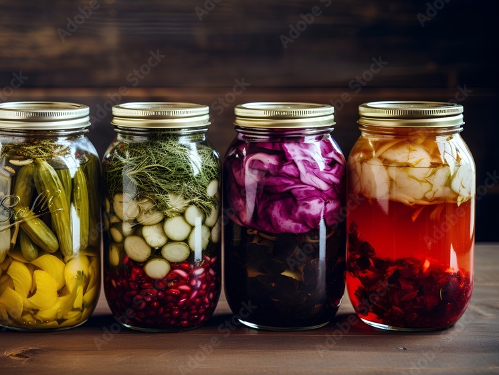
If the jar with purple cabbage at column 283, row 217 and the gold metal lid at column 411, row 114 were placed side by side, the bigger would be the jar with purple cabbage.
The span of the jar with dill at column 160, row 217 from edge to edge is 9 centimetres.
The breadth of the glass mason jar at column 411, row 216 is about 10 centimetres.
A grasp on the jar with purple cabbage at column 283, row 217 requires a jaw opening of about 9 centimetres.
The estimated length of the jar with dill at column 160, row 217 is 18 centimetres.
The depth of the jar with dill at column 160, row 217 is 77 centimetres.
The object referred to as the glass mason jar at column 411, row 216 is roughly 17 centimetres long.
